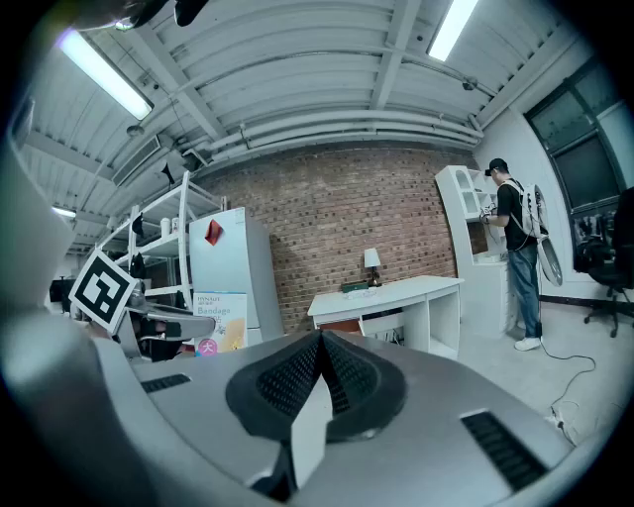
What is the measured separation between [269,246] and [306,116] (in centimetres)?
152.9

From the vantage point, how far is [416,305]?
3.681 ft

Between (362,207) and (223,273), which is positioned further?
(362,207)

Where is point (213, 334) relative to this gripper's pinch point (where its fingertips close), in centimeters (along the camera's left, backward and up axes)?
(16.3, -8.9, -7.7)

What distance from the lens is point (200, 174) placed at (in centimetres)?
176.9

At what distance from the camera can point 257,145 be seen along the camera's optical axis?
151.9 cm

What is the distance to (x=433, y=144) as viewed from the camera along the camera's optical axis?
1774 millimetres

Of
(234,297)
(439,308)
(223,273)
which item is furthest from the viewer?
(439,308)

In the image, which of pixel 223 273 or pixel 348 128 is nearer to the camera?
pixel 223 273

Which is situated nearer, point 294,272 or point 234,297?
point 234,297

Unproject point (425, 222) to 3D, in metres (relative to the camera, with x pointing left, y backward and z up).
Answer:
(-1.353, -1.651, 0.402)

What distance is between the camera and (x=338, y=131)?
159.7 cm

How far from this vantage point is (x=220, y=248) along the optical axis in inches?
39.51

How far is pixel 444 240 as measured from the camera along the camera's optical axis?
1.624 m

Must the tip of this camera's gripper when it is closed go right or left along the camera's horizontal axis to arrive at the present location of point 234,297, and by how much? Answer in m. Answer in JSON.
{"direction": "left", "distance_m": 0.141}

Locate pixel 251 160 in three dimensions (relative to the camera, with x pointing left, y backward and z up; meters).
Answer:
(0.941, -1.785, 1.294)

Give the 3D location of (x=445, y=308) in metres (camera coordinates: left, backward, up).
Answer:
(-1.165, -1.096, -0.504)

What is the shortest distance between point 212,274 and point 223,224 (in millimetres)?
392

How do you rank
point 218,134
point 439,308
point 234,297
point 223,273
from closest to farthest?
point 234,297
point 223,273
point 439,308
point 218,134

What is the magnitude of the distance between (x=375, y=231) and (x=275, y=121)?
1.703 m

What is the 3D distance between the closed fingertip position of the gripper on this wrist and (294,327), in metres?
1.684

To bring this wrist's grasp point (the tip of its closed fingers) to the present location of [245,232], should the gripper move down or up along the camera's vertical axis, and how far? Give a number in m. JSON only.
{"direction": "up", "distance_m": 0.210}

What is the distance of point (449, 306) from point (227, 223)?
197.8cm

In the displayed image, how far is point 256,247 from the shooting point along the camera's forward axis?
3.879ft

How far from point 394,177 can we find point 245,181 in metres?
1.962

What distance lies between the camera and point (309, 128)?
1480mm

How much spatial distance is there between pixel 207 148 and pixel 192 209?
77.4 cm
